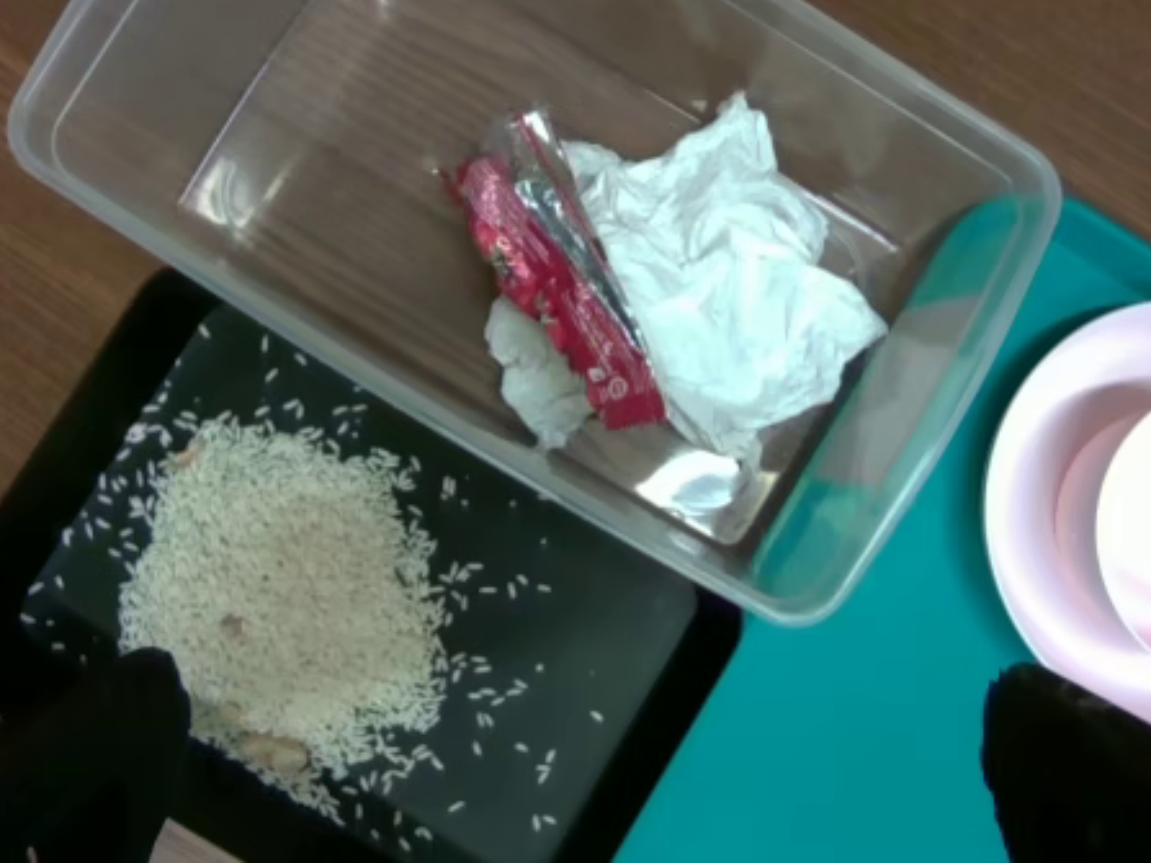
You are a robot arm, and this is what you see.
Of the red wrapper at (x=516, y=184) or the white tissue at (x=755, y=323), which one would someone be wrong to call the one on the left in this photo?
the white tissue
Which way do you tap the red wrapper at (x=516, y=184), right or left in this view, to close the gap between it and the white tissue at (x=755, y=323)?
right
